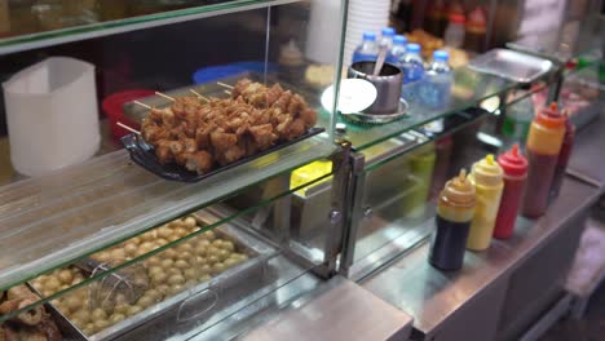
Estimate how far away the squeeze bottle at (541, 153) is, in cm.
178.0
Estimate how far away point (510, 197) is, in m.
1.642
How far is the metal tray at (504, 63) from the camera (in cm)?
198.1
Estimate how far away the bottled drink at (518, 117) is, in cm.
211.1
